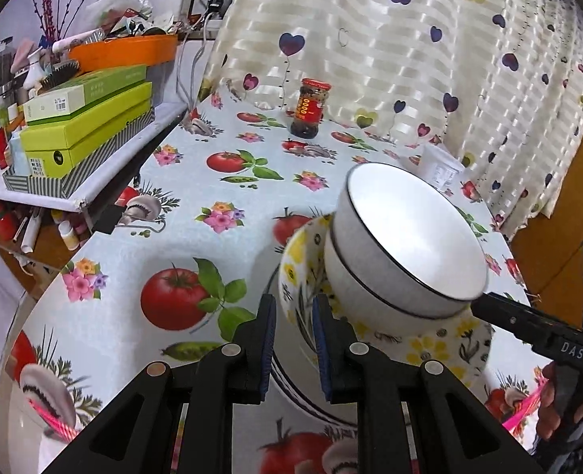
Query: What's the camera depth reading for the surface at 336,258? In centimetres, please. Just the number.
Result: 14.0
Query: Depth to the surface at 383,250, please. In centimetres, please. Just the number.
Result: 10.7
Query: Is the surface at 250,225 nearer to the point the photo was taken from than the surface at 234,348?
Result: no
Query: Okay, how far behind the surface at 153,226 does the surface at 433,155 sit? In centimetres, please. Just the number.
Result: 19.8
